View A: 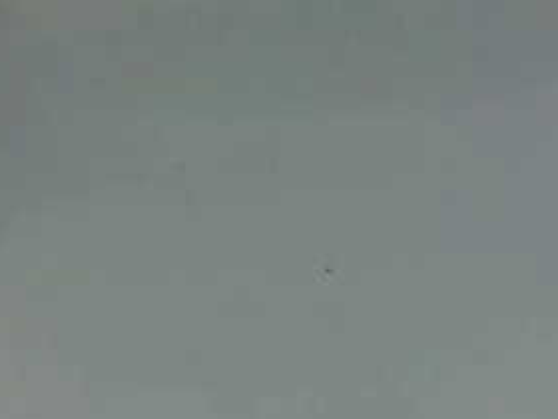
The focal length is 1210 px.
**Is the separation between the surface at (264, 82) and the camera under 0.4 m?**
nope

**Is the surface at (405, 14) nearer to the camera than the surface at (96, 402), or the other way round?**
the surface at (96, 402)

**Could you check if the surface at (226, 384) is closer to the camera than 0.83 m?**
yep

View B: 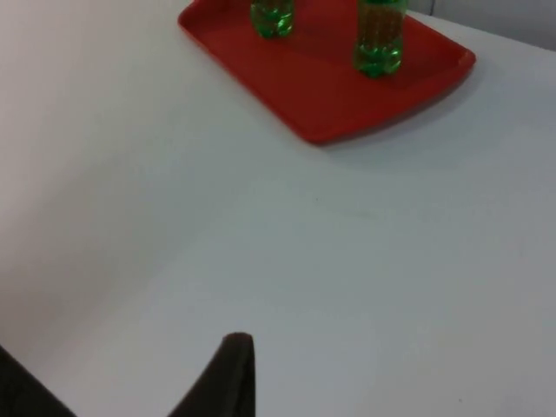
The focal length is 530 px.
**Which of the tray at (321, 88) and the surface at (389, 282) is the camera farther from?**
the tray at (321, 88)

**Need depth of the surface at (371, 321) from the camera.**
0.442 m

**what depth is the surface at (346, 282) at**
0.468 m

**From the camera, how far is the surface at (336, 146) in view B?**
0.588 m

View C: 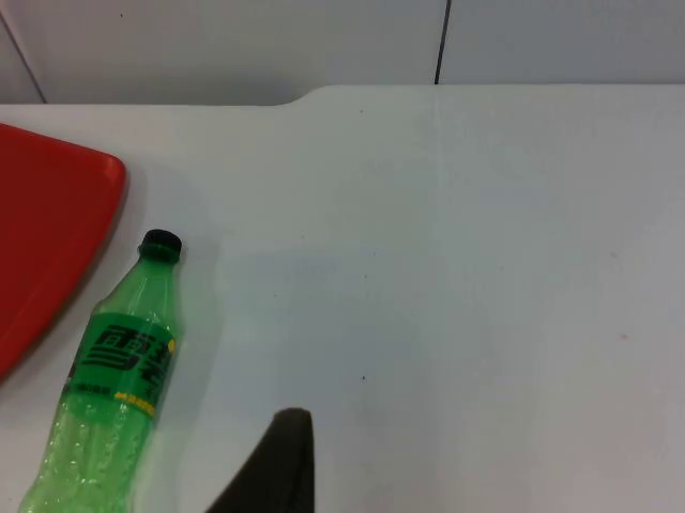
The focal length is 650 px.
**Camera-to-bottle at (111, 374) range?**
0.424 m

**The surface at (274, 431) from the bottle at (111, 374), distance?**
0.350 m

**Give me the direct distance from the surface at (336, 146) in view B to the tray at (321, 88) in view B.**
0.104 m

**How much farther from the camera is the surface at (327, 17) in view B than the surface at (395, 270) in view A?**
0.225 m

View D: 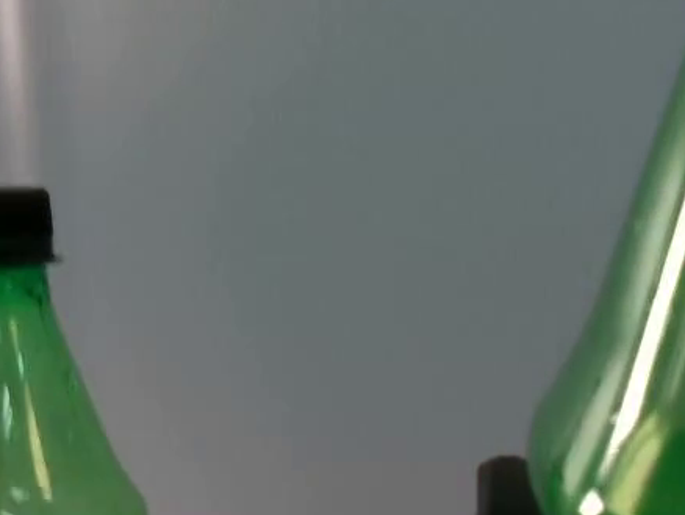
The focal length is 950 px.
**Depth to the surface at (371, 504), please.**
0.364 m

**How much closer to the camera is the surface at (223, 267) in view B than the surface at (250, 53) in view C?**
0.134 m

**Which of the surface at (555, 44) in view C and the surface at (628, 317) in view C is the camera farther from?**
the surface at (555, 44) in view C

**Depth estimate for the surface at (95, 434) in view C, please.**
0.407 m

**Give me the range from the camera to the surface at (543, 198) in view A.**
0.565 m

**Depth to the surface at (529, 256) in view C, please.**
0.541 m

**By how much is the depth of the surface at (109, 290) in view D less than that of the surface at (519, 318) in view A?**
0.090 m

